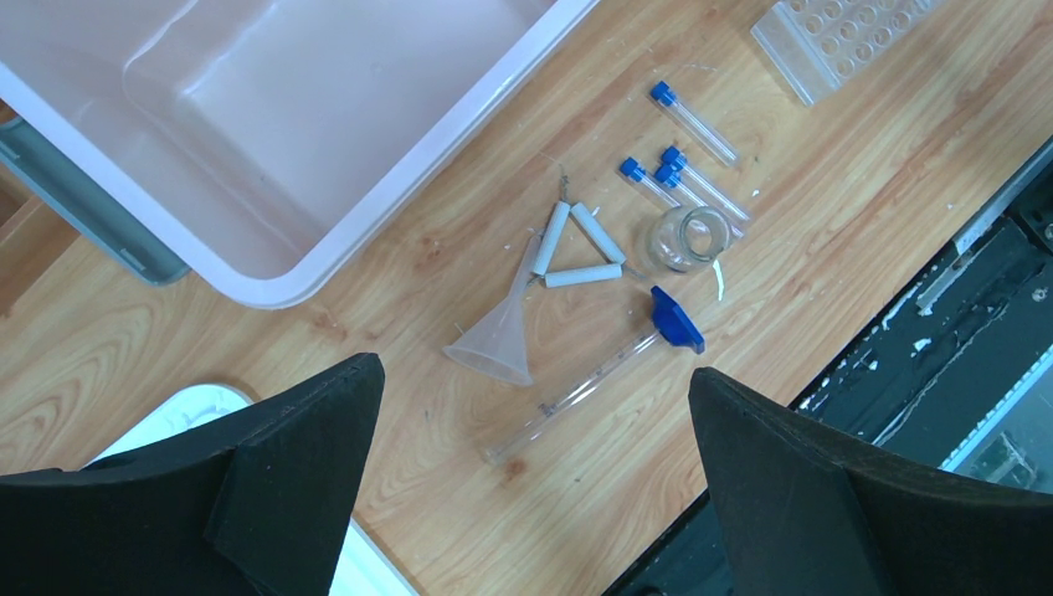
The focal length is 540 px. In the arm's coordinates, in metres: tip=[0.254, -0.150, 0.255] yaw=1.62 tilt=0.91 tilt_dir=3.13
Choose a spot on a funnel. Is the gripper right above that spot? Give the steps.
Funnel: pixel (488, 348)
Where the gripper would land: (511, 342)
Error right in the picture ≈ -0.015 m
Error up in the picture ≈ -0.003 m
Picture right, in the arm's axes = (cos(yaw), sin(yaw)) = (cos(1.62), sin(1.62)) = (-0.049, 0.999)
Picture up, in the arm's axes = (-sin(yaw), cos(yaw)) = (-0.999, -0.049)
Move = error right · picture right + error up · picture up = -0.015 · (-0.049, 0.999) + (-0.003) · (-0.999, -0.049) = (0.004, -0.015) m
Goal = tip + move = (0.254, -0.150) + (0.004, -0.015) = (0.258, -0.165) m
Length of the move = √(0.004² + (-0.015)²) = 0.016 m
Lined up (within 0.02 m)? 0.016 < 0.02, so yes
